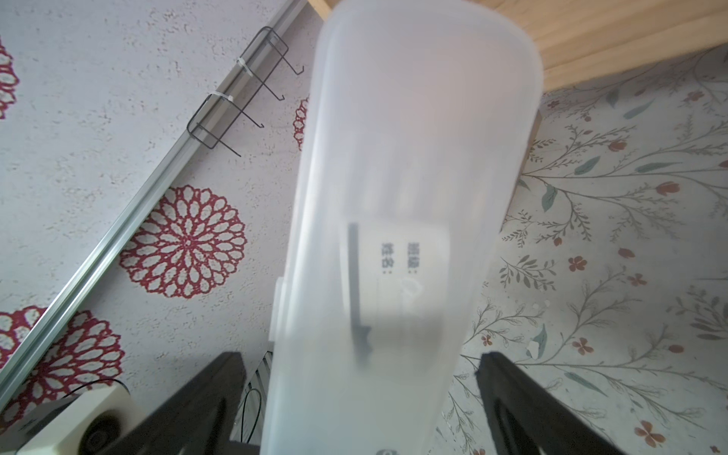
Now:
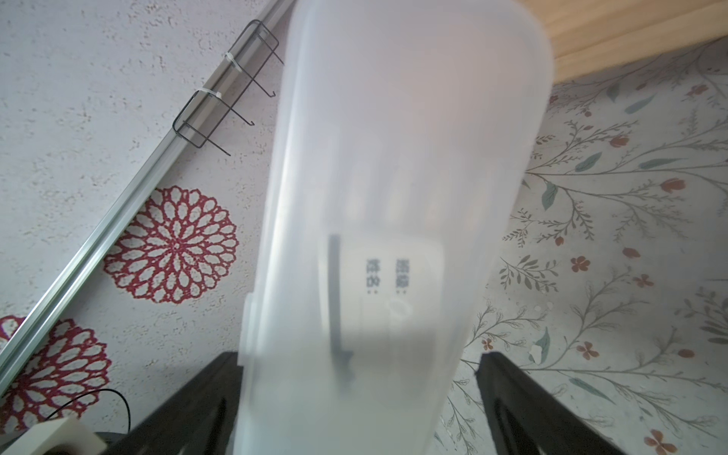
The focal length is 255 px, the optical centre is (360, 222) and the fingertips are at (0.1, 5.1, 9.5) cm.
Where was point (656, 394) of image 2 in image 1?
[647, 387]
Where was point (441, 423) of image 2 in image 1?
[441, 416]
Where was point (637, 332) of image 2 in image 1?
[630, 329]
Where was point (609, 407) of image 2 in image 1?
[602, 399]
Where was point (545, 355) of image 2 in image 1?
[542, 350]
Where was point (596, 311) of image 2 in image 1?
[592, 309]
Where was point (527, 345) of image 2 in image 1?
[525, 341]
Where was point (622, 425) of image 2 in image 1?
[614, 416]
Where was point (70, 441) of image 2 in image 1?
[118, 406]
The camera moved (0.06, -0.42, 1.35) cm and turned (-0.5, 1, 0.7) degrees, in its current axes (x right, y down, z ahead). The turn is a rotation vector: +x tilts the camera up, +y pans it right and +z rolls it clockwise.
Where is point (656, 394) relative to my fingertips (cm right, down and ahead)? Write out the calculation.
In image 1: (647, 387)
Lens distortion: small
Corrected for the turn = (647, 387) rotated by (0.5, -1, -0.7) degrees = (638, 377)
Disparity in x = 638 - 656 = -18 px
Pixels from centre = 638 - 360 = 278 px
Depth = (focal length * move right - pixels from centre * move ahead) / disparity = (255 * 0.06 - 278 * 1.35) / (-18) = (15.3 - 375.3) / (-18) = -360 / (-18) = 20.0 cm
Right of the camera ≈ 23.3 cm
Down from the camera ≈ 12.6 cm
From the fingertips = (right, down, depth) - fingertips = (23.3, 12.6, 20.0) - (0.1, 5.1, 9.5) = (23.2, 7.5, 10.5) cm
Is that point where the fingertips would close? no
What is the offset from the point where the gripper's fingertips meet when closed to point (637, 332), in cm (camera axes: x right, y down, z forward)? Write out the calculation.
In image 1: (630, 329)
Lens distortion: small
Corrected for the turn = (630, 329) rotated by (0.5, -1, -0.7) degrees = (621, 321)
Disparity in x = 621 - 637 = -16 px
Pixels from centre = 621 - 360 = 261 px
Depth = (focal length * move right - pixels from centre * move ahead) / disparity = (255 * 0.06 - 261 * 1.35) / (-16) = (15.3 - 352.35) / (-16) = -337.05 / (-16) = 21.1 cm
Right of the camera ≈ 23.0 cm
Down from the camera ≈ 8.5 cm
From the fingertips = (right, down, depth) - fingertips = (23.0, 8.5, 21.1) - (0.1, 5.1, 9.5) = (22.9, 3.4, 11.6) cm
Is that point where the fingertips would close? no
